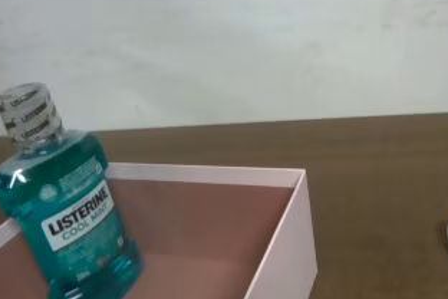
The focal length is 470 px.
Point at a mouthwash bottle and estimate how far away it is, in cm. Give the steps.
Pixel: (50, 189)
Edge pixels: (18, 222), (103, 178)
Apparent size = √((103 − 18)² + (222 − 178)²) = 96 px
Actual size ≈ 6.1 cm
Depth = focal length × actual size / apparent size = 470 × 6.1 / 96 = 29.9 cm
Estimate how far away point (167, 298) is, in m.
0.36
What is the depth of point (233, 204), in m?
0.35
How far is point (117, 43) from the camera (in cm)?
63.7
